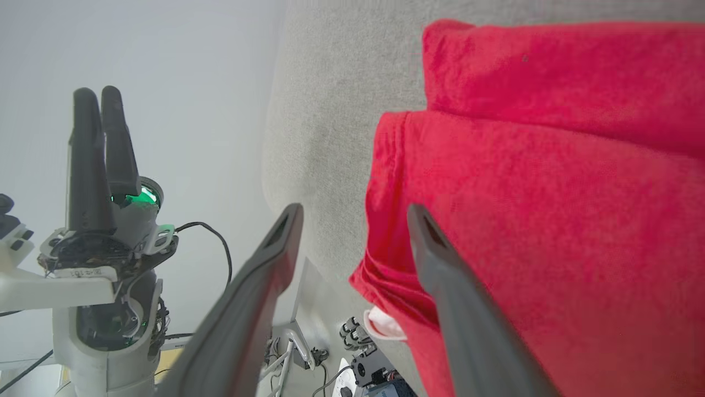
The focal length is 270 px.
Query: Are the camera and the spot at (153, 200) separated by more than 10 centimeters? Return a boolean.
Result: True
Query: Camera distance of the spot at (511, 272)? Tell me briefly.
Result: Looks like 12.2 centimeters.
Query: Of the two, the spot at (142, 302) and the spot at (418, 151), which one is farther back? Tell me briefly.
Result: The spot at (142, 302) is more distant.
Query: Distance, the spot at (142, 302) to the spot at (464, 312)? Tell me briefly.
Result: That's roughly 23.8 centimeters.
